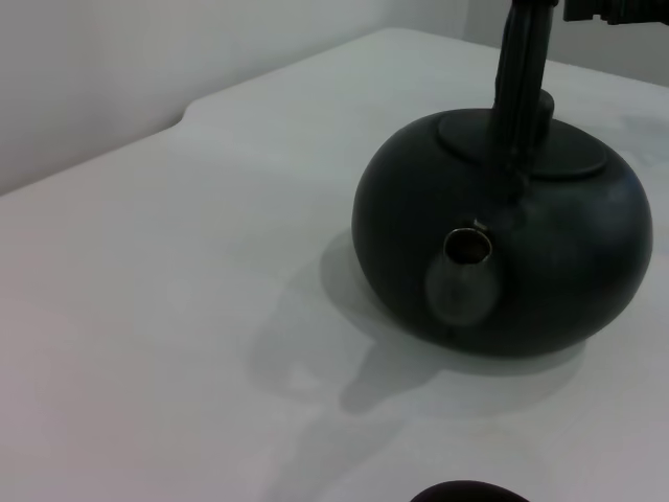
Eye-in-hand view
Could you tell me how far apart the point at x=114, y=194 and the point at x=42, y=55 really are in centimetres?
9.5
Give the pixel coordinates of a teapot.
x=523, y=252
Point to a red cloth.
red cloth not found
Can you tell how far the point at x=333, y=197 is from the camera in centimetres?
40.8
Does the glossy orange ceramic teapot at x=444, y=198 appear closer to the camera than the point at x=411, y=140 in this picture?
glossy orange ceramic teapot not visible
